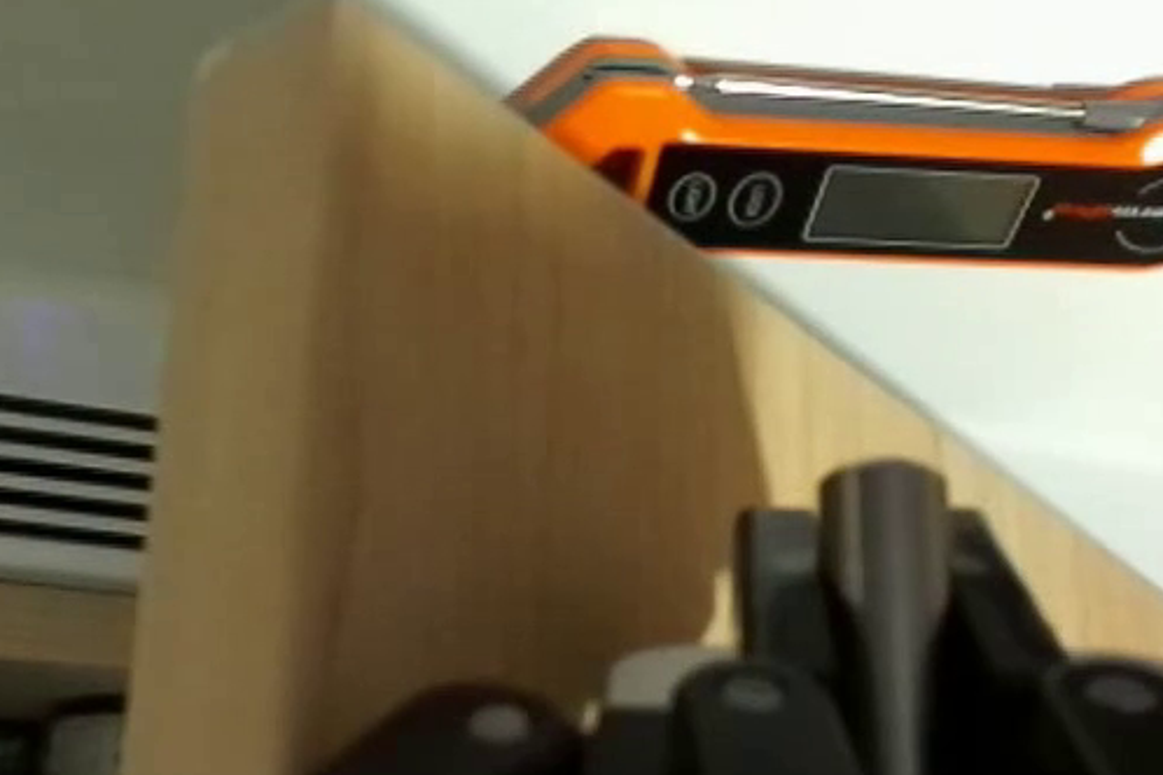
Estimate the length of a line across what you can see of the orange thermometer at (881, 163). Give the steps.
Physical span ≈ 3.7 cm
Opposite edges: (875, 256), (888, 77)
Span in pixels = √((888 − 875)² + (256 − 77)²) = 179 px
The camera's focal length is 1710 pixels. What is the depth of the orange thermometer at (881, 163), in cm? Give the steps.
Distance = focal length × physical span ÷ span in pixels = 1710 × 3.7 ÷ 179 = 35.3 cm
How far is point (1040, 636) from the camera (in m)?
0.14
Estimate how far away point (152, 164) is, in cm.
34.7
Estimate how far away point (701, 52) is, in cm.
34.0
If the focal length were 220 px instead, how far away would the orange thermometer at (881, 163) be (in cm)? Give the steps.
Distance = focal length × physical span ÷ span in pixels = 220 × 3.7 ÷ 179 = 4.5 cm
